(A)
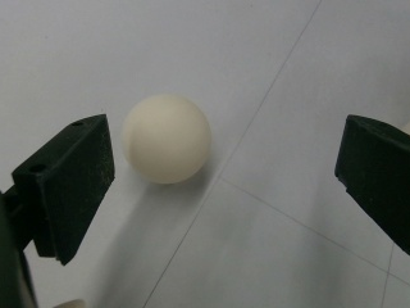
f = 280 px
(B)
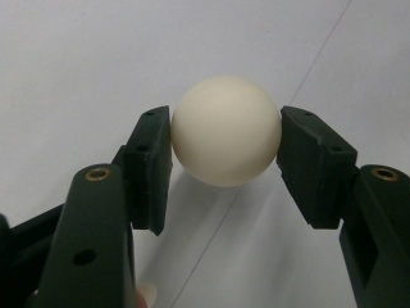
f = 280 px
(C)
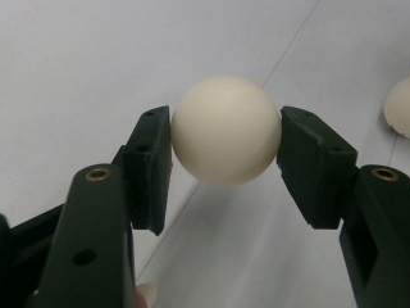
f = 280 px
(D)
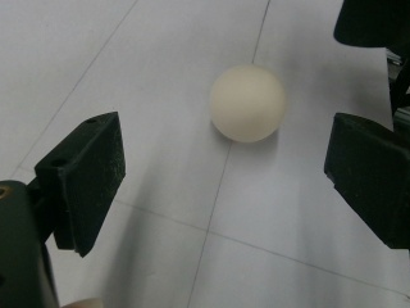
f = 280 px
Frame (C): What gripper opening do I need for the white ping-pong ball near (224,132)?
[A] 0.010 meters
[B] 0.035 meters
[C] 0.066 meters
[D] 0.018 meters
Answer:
B
